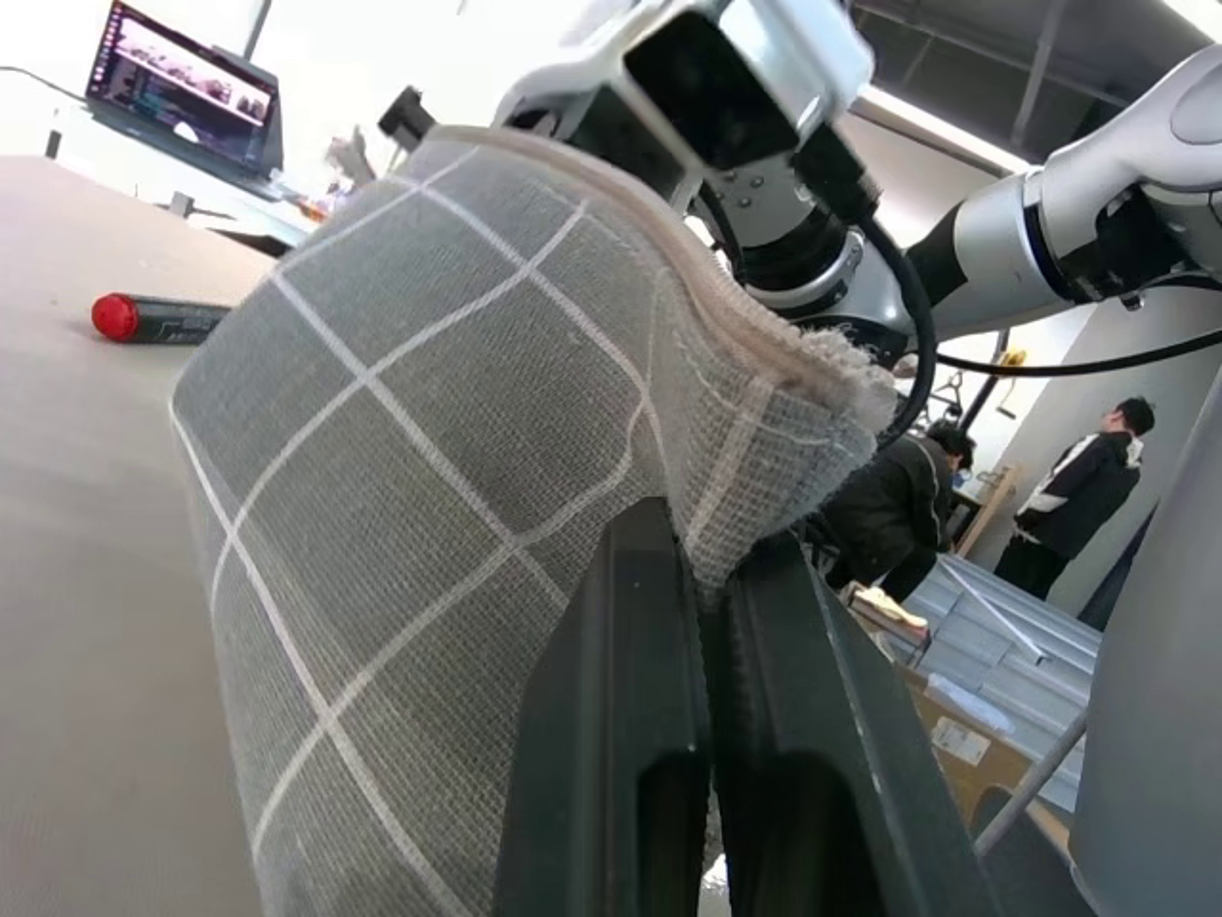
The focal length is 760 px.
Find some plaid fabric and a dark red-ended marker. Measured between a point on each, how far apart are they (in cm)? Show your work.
Plaid fabric: at (503, 354), depth ≈ 12.3 cm
Dark red-ended marker: at (128, 319), depth ≈ 30.2 cm
Gap in the image plane ≈ 18.3 cm
Depth gap = 30.2 - 12.3 = 17.9 cm
Straight-line distance = sqrt(gap in the image plane^2 + depth gap^2) = sqrt(18.3^2 + 17.9^2) = 25.6 cm
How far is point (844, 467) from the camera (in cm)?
7.4
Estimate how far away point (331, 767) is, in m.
0.097
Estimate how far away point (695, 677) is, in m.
0.062
